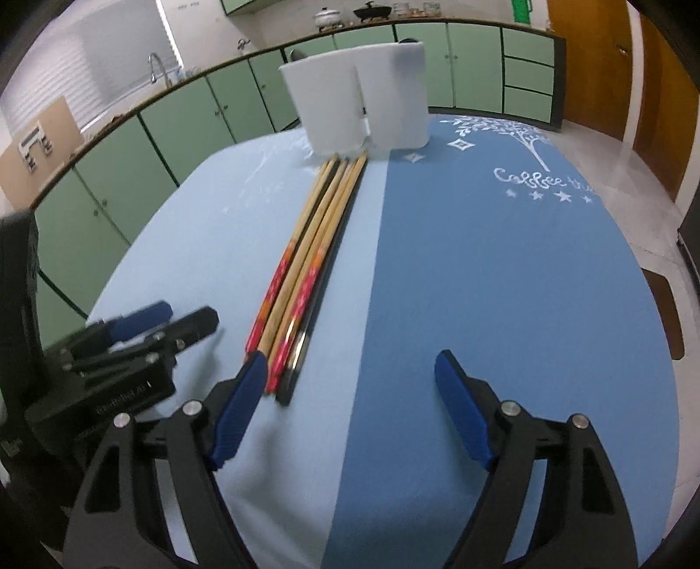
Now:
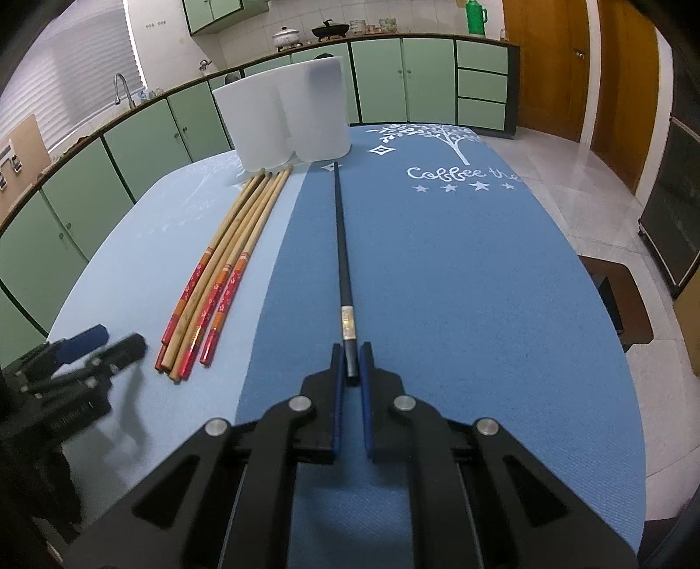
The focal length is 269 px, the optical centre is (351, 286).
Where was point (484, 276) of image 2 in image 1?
[576, 294]
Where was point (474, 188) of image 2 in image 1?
[558, 199]
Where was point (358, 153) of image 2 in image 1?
[438, 146]
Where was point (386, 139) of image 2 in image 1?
[462, 132]
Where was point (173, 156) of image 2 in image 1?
[215, 134]
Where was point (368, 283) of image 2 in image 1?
[477, 292]
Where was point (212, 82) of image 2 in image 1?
[253, 61]
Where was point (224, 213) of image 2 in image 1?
[299, 199]
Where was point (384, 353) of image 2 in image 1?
[498, 367]
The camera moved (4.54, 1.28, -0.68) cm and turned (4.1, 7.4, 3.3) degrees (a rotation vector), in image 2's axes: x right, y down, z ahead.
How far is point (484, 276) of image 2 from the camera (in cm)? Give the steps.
Same point in image 1: (576, 294)
Lens distortion: too large to triangulate
Estimated depth ≈ 15.1 cm
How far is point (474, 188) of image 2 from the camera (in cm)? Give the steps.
Same point in image 1: (558, 199)
Lens distortion: too large to triangulate
Estimated depth ≈ 21.5 cm
